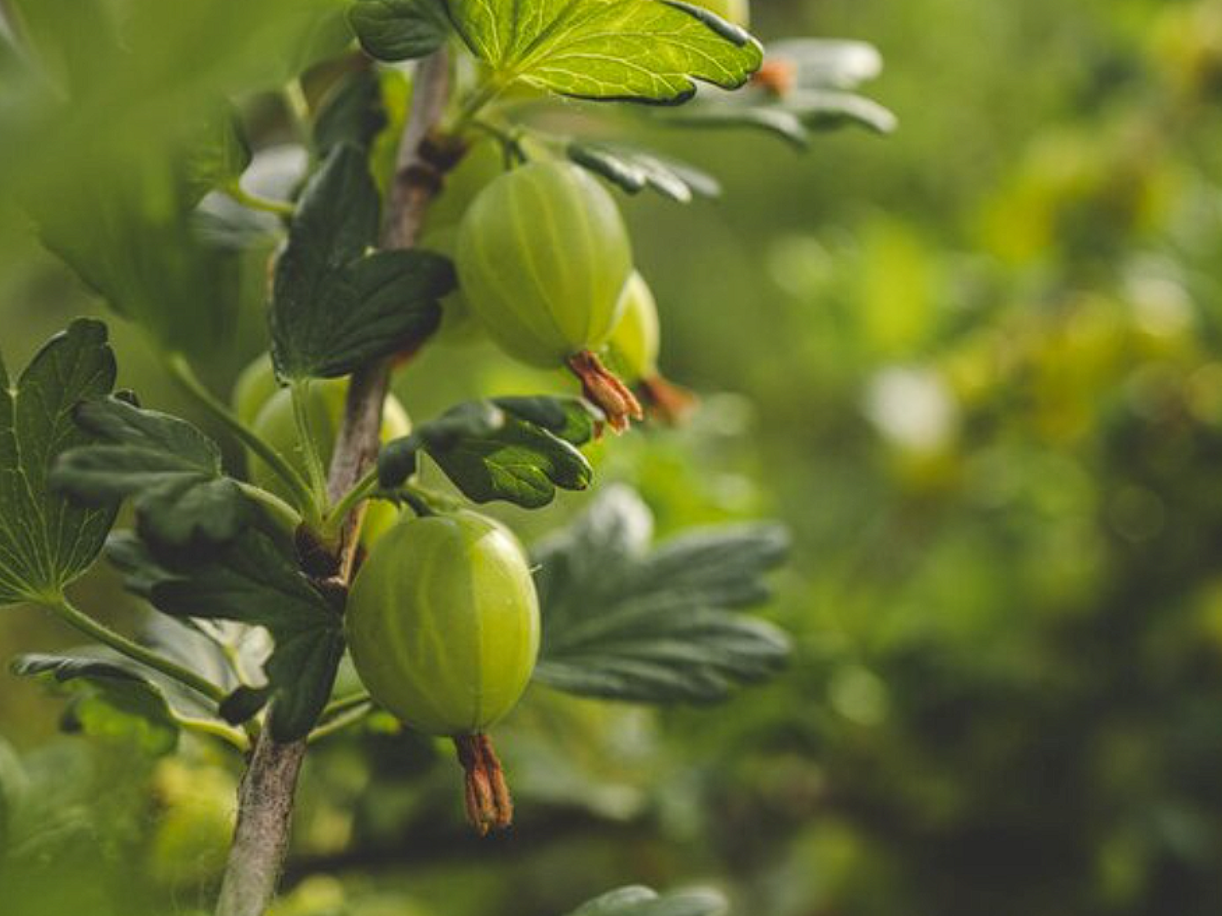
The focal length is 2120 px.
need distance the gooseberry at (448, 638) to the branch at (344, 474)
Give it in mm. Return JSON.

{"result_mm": 20}

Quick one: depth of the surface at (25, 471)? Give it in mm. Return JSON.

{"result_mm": 181}

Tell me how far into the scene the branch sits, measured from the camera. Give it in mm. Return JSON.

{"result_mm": 185}

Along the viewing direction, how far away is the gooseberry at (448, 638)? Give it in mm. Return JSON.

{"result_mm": 175}

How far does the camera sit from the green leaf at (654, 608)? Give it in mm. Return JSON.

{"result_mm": 224}

